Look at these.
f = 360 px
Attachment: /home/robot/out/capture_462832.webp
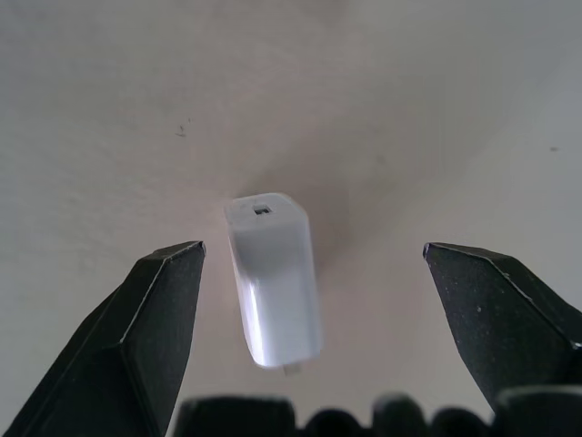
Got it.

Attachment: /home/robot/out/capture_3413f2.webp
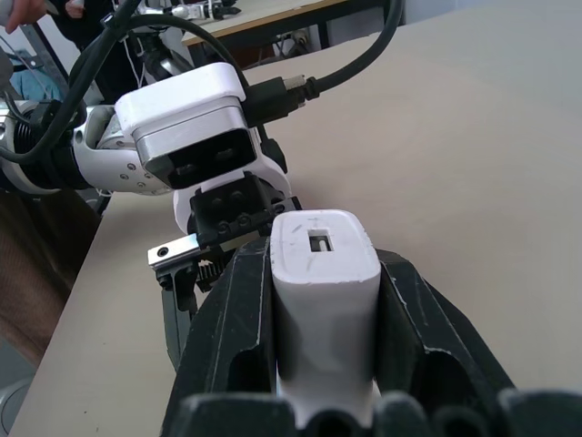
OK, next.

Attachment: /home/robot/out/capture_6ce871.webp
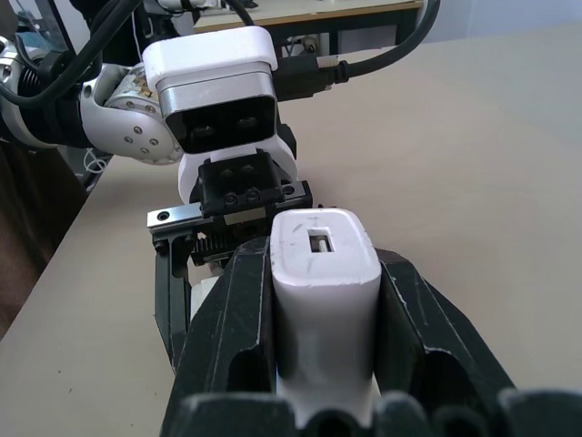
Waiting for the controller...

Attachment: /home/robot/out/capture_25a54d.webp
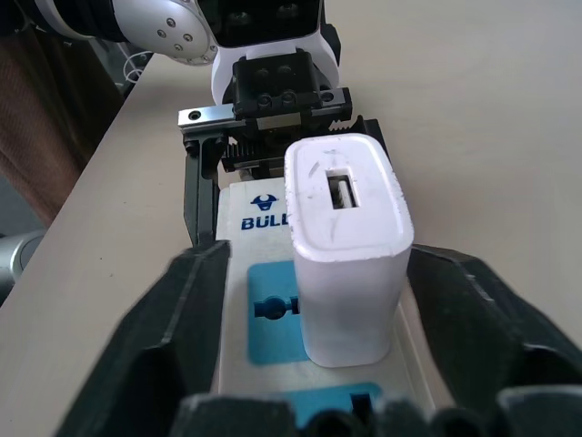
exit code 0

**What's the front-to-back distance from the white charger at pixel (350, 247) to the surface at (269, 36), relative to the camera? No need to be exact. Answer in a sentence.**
Along the optical axis, the surface at (269, 36) is offset behind the white charger at pixel (350, 247) by 8 cm.

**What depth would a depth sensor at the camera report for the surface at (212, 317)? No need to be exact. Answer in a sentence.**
From the viewpoint of this photo, the surface at (212, 317) is 8 cm away.

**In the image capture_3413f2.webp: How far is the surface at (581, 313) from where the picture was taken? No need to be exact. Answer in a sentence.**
The surface at (581, 313) sits 16 cm from the camera.

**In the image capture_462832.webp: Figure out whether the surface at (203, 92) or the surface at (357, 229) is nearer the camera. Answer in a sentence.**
Measured from the camera, the closer of the surface at (357, 229) and the surface at (203, 92) is the surface at (203, 92).

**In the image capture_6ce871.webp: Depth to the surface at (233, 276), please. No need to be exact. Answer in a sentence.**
The distance from the camera to the surface at (233, 276) is 7 cm.

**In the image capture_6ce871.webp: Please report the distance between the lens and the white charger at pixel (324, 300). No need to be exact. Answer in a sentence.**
The distance from the camera to the white charger at pixel (324, 300) comes out to 7 cm.

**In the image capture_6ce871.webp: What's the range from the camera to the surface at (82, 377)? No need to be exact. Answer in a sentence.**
The camera is separated from the surface at (82, 377) by 15 cm.

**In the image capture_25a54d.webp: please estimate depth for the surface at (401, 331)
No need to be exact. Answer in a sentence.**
The depth of the surface at (401, 331) is 10 cm.

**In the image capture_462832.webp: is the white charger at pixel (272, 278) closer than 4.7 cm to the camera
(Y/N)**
N

